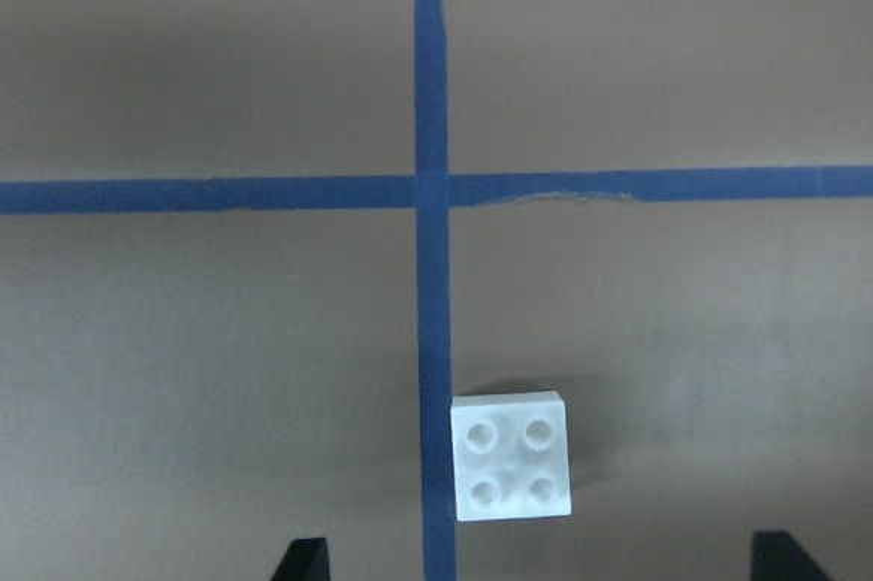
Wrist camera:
- Quick sanity check: is the white block closer than 3 inches to the end effector tips? Write 1 for yes and 0 for no.
- 1
